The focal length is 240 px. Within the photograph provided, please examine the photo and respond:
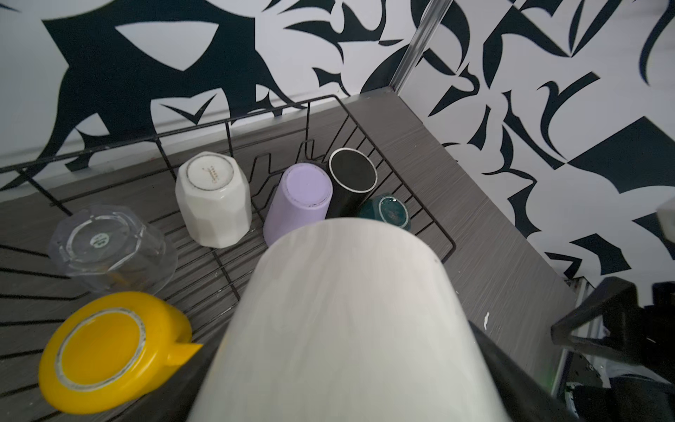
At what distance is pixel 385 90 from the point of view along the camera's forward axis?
0.749 m

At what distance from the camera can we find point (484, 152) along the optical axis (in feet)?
2.288

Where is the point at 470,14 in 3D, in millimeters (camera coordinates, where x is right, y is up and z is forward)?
(324, 455, 605)

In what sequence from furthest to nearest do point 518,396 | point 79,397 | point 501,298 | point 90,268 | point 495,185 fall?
point 495,185 → point 501,298 → point 90,268 → point 79,397 → point 518,396

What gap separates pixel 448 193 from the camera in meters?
0.611

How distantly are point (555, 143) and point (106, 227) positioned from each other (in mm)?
835

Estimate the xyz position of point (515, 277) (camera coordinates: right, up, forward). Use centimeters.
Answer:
(40.0, -16.3, 54.8)

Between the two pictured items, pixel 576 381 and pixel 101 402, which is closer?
pixel 101 402

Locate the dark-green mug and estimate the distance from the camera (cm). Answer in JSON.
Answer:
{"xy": [391, 211], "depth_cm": 32.0}

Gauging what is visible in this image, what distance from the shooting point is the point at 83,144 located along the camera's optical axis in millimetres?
330

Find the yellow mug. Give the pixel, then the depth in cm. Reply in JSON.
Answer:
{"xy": [102, 351], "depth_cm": 17.3}

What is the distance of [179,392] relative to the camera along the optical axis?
62 millimetres

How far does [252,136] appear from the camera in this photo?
0.479 metres

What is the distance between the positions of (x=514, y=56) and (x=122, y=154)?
2.736 ft

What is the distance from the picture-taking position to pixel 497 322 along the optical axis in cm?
46.9

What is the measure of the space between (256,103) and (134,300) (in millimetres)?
400

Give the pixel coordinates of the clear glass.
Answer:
(105, 244)

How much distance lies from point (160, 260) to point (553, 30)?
0.818 meters

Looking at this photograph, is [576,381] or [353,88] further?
[353,88]

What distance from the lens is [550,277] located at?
58.9 cm
